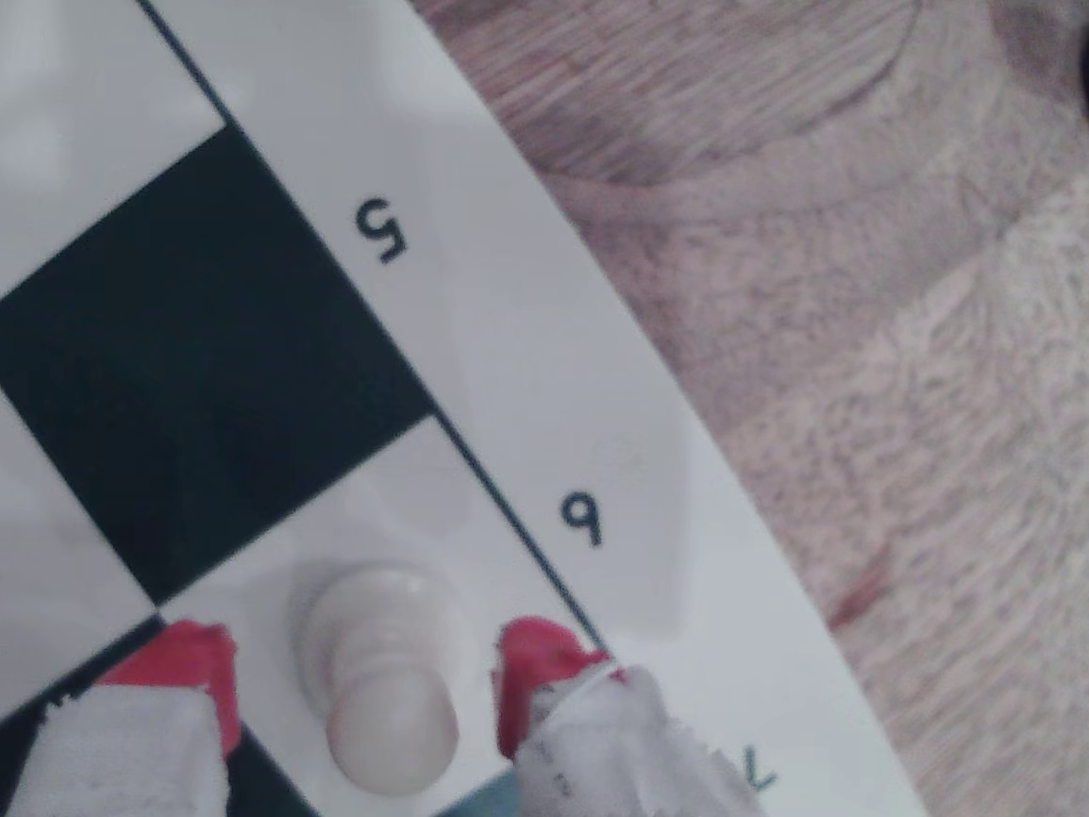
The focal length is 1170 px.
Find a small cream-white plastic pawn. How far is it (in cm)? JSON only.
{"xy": [380, 671], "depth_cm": 10.0}
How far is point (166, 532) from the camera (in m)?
0.12
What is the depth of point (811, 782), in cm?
12.4
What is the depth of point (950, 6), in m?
0.12
